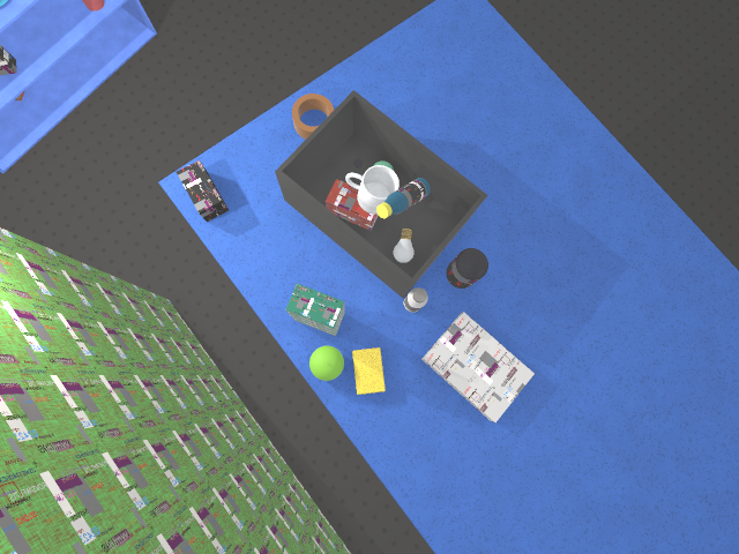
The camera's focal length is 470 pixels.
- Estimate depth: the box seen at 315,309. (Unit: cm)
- 93.7 cm
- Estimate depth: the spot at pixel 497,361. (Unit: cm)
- 108.5 cm
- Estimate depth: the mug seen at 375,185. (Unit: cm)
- 110.9 cm
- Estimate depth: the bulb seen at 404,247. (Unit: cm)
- 110.9 cm
